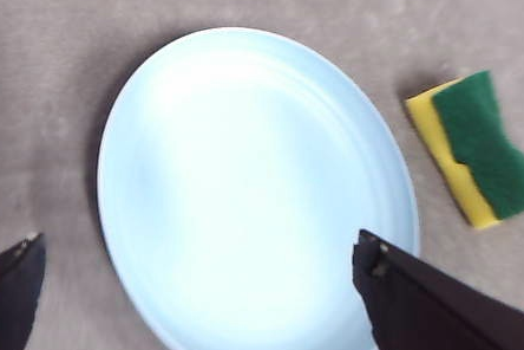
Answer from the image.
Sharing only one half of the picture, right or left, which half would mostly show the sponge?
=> Right.
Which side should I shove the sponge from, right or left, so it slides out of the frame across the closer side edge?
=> Left.
